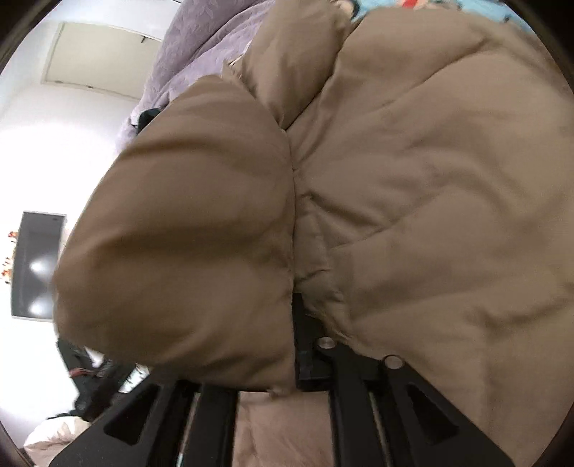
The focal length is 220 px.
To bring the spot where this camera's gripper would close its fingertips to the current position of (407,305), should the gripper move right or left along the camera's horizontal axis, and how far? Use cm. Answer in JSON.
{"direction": "right", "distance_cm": 5.9}

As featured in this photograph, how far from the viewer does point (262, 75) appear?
0.413 feet

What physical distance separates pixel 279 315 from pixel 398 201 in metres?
0.077

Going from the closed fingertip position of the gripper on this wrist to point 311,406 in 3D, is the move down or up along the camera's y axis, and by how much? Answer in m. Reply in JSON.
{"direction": "down", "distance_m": 0.063}

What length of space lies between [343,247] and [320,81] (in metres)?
0.112

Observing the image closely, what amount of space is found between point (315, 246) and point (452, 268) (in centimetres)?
7.4

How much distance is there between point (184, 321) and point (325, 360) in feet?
0.170

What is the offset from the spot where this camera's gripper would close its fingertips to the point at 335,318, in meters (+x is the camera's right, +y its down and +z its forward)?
(0.027, 0.003, -0.019)

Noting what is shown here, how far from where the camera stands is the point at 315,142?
0.426ft

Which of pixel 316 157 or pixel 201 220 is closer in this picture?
pixel 201 220

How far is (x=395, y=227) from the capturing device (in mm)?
98

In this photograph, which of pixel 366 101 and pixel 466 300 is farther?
pixel 366 101

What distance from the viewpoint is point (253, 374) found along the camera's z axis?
0.071 m

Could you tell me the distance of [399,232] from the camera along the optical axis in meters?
0.096

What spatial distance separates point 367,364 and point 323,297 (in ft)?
0.161

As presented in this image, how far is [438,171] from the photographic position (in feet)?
0.273

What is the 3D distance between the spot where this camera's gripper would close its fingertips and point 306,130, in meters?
0.113

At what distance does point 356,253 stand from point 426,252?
0.118 ft

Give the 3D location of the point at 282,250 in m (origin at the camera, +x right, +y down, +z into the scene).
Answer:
(0.000, 0.003, 0.099)

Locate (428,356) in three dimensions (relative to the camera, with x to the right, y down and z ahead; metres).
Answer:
(0.069, 0.053, 0.078)

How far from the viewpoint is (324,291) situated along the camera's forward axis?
0.379ft

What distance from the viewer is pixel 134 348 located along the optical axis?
5.3 centimetres

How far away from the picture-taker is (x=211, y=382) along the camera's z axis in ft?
0.214

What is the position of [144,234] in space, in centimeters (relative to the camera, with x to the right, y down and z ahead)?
(-4.1, -0.3, 5.7)
